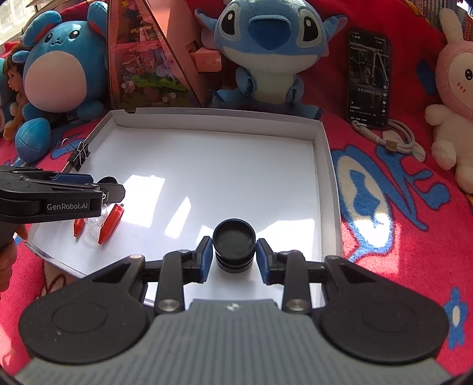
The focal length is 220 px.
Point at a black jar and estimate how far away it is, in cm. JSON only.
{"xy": [234, 250], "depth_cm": 16.6}
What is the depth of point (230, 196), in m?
0.224
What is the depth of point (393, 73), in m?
0.262
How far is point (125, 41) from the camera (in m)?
0.248
